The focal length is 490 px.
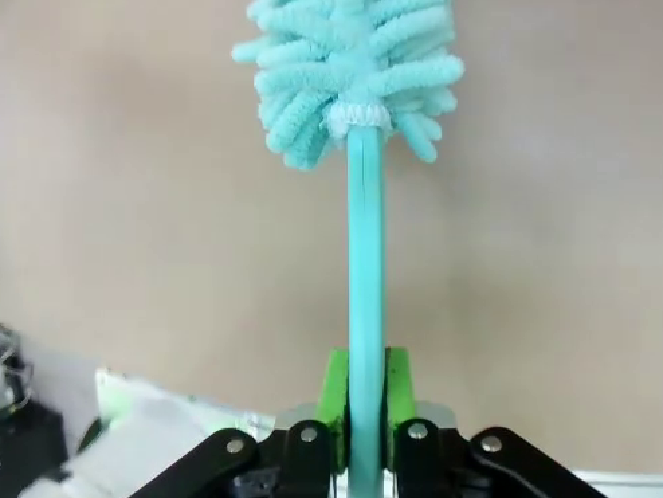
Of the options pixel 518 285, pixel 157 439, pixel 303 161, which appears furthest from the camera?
pixel 157 439

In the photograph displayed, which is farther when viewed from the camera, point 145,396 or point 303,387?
point 145,396

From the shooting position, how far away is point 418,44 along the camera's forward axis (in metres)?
0.117

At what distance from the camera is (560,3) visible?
0.870 ft

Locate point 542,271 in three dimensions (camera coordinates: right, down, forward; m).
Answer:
(0.139, 0.016, 0.298)

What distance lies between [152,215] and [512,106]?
289 mm

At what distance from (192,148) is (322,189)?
0.368 ft

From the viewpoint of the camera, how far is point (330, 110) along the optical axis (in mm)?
119

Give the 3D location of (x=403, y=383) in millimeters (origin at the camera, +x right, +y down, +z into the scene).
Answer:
(19, 36, 123)

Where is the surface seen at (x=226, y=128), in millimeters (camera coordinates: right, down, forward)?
(-80, -90, 349)

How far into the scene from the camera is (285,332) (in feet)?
1.182

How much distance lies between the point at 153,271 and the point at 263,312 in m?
0.107

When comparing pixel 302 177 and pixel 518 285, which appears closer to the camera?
pixel 518 285

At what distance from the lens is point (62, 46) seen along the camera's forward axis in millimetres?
389

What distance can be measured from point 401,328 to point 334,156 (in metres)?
0.128

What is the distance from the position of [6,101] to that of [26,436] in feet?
5.577

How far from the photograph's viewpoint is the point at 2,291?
0.472 metres

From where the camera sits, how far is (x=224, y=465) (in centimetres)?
9.6

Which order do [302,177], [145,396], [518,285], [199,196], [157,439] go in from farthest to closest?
[145,396] > [157,439] > [199,196] > [302,177] > [518,285]

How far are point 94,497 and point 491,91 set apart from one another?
505mm

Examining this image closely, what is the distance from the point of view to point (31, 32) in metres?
0.401

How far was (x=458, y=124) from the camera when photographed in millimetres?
300

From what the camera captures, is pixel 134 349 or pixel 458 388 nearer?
pixel 458 388
